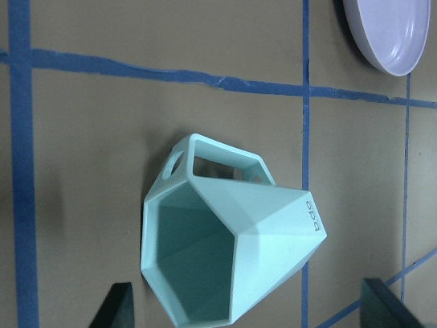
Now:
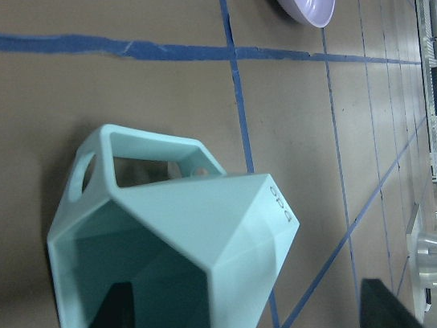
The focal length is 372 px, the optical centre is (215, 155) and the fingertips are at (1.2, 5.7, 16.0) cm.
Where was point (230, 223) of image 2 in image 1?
[262, 214]
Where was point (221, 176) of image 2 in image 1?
[270, 185]
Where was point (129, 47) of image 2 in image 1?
[222, 81]
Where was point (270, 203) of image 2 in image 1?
[302, 212]
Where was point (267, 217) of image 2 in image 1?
[296, 220]
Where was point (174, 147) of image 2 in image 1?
[240, 158]
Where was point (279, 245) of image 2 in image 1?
[300, 243]
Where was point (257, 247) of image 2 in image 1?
[279, 237]
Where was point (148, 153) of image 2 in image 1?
[219, 158]
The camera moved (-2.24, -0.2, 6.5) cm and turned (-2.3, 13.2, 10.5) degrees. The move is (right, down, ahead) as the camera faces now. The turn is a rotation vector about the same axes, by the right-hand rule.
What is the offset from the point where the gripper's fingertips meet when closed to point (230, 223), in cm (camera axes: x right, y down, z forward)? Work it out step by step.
Match in image 1: (262, 214)
Lens distortion: small
Corrected for the turn = (262, 214) rotated by (2.3, -13.2, -10.5) degrees = (185, 197)
Disparity in x = 185 − 230 = -45 px
Pixels from centre = 185 − 215 = -30 px
Depth = (focal length × move right − pixels from centre × move ahead) / disparity = (372 × (-2.24) − (-30) × 6.5) / (-45) = (-833.28 − (-195)) / (-45) = -638.28 / (-45) = 14.2 cm
Right of the camera = (x − centre x) × depth / focal length = (230 − 215) × 14.2 / 372 = 0.6 cm
Down from the camera = (y − centre y) × depth / focal length = (223 − 155) × 14.2 / 372 = 2.6 cm
From the fingertips = (right, down, depth) − fingertips = (0.6, 2.6, 14.2) − (1.2, 5.7, 16.0) = (-0.6, -3.1, -1.8) cm
Would the fingertips close on that exact spot? no
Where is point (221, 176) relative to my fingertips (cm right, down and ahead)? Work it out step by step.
Match in image 1: (270, 185)
Lens distortion: small
Corrected for the turn = (270, 185) rotated by (2.3, -13.2, -10.5) degrees = (187, 167)
Disparity in x = 187 − 221 = -34 px
Pixels from centre = 187 − 215 = -28 px
Depth = (focal length × move right − pixels from centre × move ahead) / disparity = (372 × (-2.24) − (-28) × 6.5) / (-34) = (-833.28 − (-182)) / (-34) = -651.28 / (-34) = 19.2 cm
Right of the camera = (x − centre x) × depth / focal length = (221 − 215) × 19.2 / 372 = 0.3 cm
Down from the camera = (y − centre y) × depth / focal length = (176 − 155) × 19.2 / 372 = 1.1 cm
From the fingertips = (right, down, depth) − fingertips = (0.3, 1.1, 19.2) − (1.2, 5.7, 16.0) = (-0.9, -4.6, 3.2) cm
Would the fingertips close on that exact spot? no
